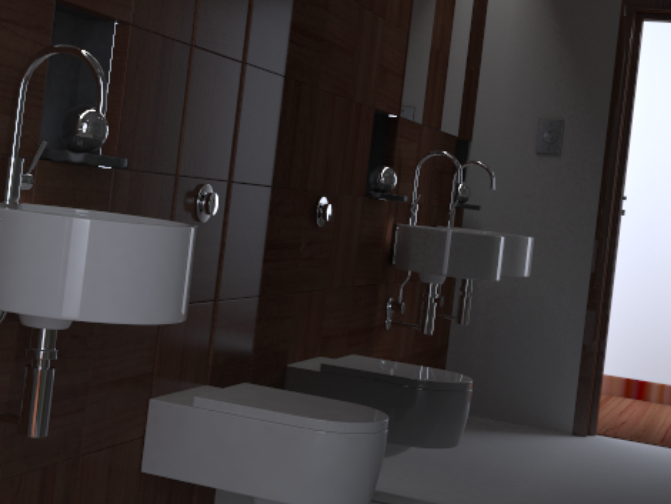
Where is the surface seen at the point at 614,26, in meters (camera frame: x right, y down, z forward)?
(0.72, -0.59, 3.32)

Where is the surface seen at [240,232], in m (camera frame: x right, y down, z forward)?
(-0.26, -0.05, 3.44)

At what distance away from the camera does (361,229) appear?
11.6 feet

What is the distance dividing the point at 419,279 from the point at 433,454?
0.47 metres

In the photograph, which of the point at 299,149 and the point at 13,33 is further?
the point at 299,149

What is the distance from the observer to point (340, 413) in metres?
3.05

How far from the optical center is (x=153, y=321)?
83.2 inches

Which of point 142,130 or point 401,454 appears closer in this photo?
point 142,130

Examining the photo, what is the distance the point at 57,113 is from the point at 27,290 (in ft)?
2.55

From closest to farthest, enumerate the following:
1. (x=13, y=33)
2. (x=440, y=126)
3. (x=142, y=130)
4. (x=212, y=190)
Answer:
1. (x=13, y=33)
2. (x=142, y=130)
3. (x=212, y=190)
4. (x=440, y=126)

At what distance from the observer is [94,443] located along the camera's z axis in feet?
9.28

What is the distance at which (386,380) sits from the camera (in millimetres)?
3519

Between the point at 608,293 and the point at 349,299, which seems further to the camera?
the point at 349,299

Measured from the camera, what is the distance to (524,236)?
340 cm

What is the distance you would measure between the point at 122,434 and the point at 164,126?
726 mm

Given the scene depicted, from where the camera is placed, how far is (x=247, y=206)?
3.46m

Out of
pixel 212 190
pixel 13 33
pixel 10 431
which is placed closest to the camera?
pixel 13 33

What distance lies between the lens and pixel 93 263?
6.69 ft

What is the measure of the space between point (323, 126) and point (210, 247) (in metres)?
0.54

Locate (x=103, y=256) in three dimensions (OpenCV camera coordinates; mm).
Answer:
(-377, 7, 2041)

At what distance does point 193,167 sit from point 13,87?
2.73 feet

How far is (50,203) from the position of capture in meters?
2.51

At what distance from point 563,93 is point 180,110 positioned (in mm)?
1031
